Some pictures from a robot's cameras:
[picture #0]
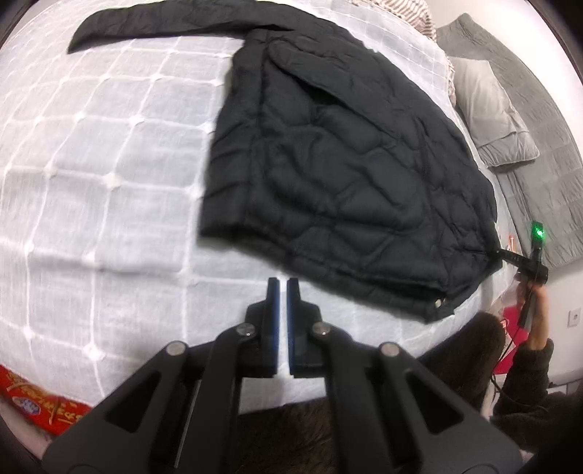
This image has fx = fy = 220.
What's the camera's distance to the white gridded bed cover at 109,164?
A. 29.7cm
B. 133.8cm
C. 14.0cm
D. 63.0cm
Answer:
C. 14.0cm
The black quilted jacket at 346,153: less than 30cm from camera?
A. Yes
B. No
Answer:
A. Yes
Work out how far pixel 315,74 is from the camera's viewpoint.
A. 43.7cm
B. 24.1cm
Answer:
B. 24.1cm
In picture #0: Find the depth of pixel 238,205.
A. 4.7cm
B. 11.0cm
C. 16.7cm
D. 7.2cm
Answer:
C. 16.7cm
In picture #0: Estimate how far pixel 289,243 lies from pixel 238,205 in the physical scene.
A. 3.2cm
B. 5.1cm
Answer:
B. 5.1cm
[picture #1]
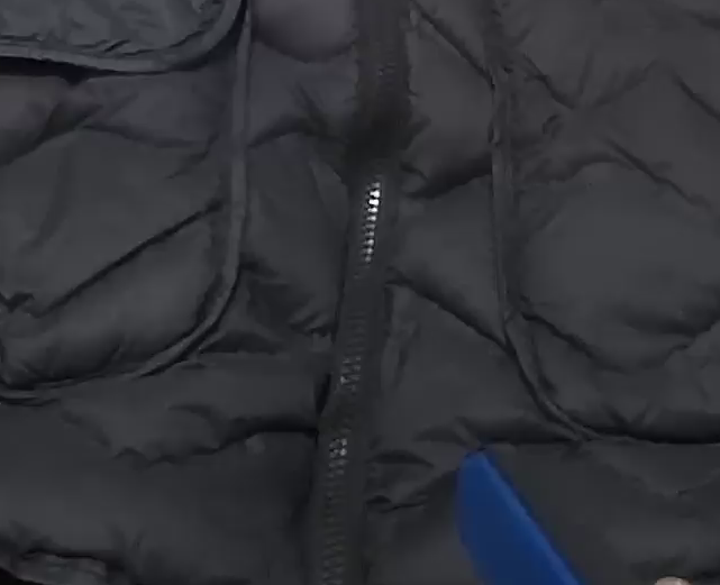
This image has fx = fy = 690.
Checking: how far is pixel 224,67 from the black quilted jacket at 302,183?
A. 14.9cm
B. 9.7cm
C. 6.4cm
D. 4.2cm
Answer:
C. 6.4cm
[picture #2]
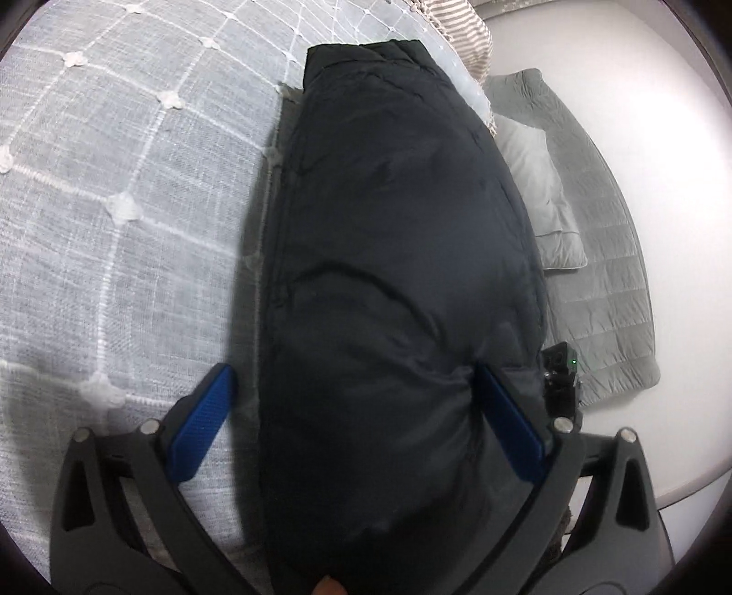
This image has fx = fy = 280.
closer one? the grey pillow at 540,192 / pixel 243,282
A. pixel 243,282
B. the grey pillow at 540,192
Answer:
A. pixel 243,282
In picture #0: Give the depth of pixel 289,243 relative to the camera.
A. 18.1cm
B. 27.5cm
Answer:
A. 18.1cm
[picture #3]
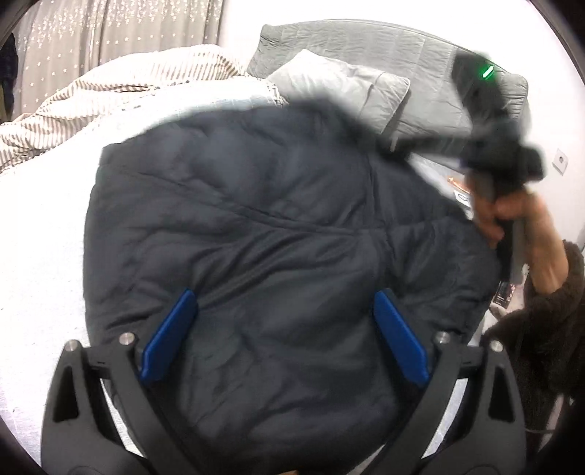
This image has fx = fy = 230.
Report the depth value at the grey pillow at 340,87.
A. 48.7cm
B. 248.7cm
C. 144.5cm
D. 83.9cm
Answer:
D. 83.9cm
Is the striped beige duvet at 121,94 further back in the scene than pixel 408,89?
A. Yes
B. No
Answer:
B. No
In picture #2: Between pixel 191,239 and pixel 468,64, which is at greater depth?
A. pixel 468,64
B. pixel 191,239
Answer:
A. pixel 468,64
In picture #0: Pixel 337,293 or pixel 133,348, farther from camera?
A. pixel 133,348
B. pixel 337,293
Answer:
B. pixel 337,293
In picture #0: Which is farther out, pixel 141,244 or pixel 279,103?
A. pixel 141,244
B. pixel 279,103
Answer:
B. pixel 279,103
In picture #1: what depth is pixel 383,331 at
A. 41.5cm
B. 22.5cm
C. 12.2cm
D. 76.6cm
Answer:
B. 22.5cm
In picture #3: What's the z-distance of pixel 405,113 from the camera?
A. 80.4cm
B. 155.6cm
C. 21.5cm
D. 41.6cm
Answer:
A. 80.4cm
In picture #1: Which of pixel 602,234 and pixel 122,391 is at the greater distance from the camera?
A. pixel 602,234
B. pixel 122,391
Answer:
A. pixel 602,234
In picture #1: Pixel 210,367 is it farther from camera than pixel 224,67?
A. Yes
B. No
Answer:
B. No
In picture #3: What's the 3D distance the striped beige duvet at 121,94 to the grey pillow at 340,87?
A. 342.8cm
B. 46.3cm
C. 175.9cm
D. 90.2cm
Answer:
D. 90.2cm
